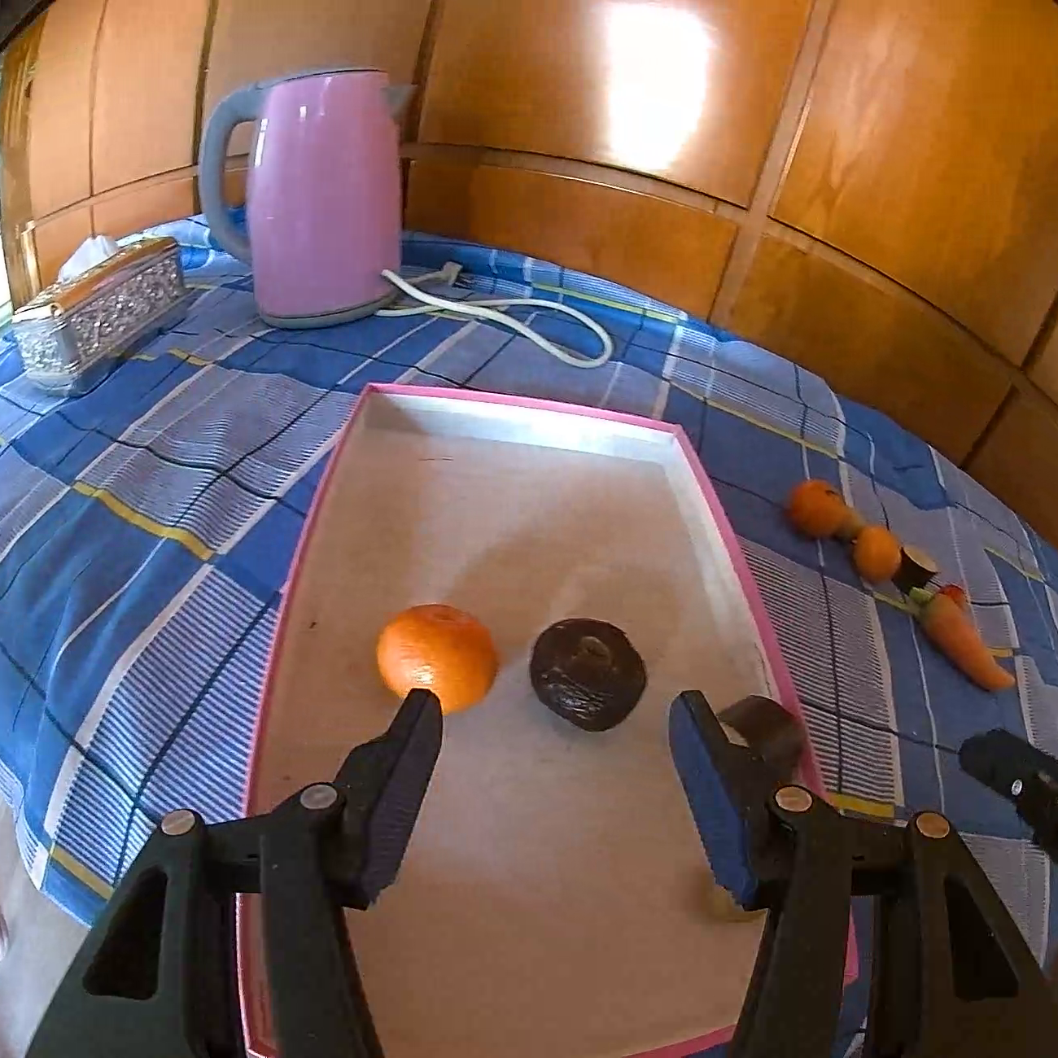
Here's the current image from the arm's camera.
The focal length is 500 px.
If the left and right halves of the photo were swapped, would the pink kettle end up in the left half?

no

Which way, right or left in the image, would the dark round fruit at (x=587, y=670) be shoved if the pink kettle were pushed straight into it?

right

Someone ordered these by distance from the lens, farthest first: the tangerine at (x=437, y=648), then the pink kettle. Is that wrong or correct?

wrong

